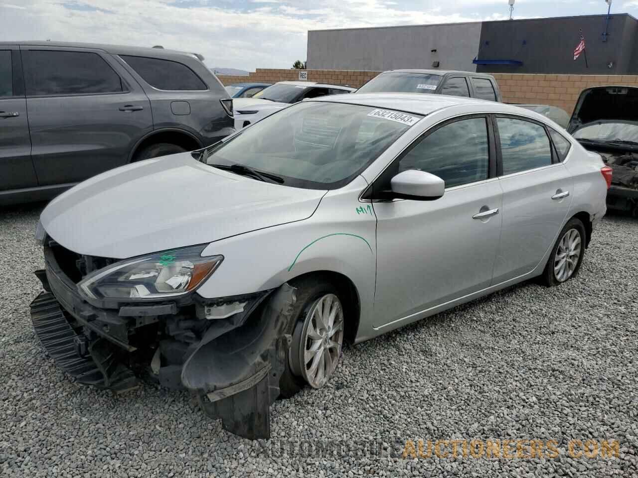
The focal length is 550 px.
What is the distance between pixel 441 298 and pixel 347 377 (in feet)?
2.77

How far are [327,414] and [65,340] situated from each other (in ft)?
4.58

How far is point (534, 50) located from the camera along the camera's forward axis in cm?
3042

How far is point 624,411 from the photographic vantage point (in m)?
3.05

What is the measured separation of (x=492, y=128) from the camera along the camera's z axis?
3.90 metres

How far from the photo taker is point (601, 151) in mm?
7383

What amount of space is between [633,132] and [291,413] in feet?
22.2

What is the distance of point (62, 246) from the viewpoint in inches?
110

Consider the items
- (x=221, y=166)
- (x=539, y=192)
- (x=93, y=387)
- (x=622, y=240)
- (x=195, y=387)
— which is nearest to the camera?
(x=195, y=387)

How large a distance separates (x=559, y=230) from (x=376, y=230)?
2.19 metres

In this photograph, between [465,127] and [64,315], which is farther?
[465,127]

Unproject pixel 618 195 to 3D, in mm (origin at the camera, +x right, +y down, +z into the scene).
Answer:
(3937, -574, 7199)

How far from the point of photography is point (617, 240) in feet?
21.6

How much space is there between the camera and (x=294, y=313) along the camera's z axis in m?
2.71

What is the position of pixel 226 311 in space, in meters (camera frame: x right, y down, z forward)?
(-0.42, 0.33, 2.48)

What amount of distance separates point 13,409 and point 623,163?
7.26 meters

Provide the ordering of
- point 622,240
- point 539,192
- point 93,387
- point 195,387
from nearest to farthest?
point 195,387 → point 93,387 → point 539,192 → point 622,240

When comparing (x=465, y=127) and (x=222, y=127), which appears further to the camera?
(x=222, y=127)

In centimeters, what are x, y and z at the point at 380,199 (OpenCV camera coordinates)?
(34, -22, 309)

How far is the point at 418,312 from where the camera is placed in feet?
11.4

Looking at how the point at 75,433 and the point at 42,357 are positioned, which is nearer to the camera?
the point at 75,433

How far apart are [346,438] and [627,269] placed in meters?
4.08

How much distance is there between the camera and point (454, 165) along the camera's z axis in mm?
3590
